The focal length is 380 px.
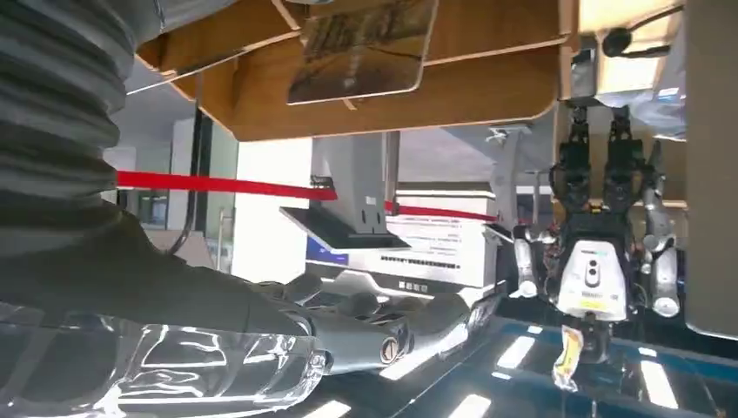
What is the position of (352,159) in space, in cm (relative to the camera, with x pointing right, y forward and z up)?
(-6.3, 134.4, 18.6)

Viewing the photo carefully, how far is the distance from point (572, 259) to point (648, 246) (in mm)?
338

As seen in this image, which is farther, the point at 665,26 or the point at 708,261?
the point at 665,26

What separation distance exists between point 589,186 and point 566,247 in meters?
0.327

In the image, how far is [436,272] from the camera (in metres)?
7.494

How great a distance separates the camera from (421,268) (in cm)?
764.1

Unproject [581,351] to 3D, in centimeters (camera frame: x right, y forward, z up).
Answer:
(106.0, 186.7, -69.7)

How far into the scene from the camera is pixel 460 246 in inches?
286.68

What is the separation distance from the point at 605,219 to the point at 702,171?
179.4 cm

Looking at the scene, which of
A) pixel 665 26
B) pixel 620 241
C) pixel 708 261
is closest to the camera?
pixel 708 261

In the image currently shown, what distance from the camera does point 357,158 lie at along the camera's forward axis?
1360 mm

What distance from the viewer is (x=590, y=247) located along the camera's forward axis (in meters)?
1.733

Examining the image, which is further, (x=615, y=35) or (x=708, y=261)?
(x=615, y=35)

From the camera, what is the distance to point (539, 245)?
1982mm

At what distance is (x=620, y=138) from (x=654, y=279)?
0.690 meters

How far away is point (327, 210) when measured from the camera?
142.1cm

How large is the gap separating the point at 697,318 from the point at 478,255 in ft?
23.739

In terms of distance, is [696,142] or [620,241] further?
[620,241]

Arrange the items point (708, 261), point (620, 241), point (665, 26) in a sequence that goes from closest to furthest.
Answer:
1. point (708, 261)
2. point (665, 26)
3. point (620, 241)

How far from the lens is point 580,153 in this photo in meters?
1.864

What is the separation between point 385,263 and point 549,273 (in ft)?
19.996

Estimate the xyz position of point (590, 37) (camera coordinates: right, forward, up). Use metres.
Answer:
(0.205, 0.346, 0.163)

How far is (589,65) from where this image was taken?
386 millimetres
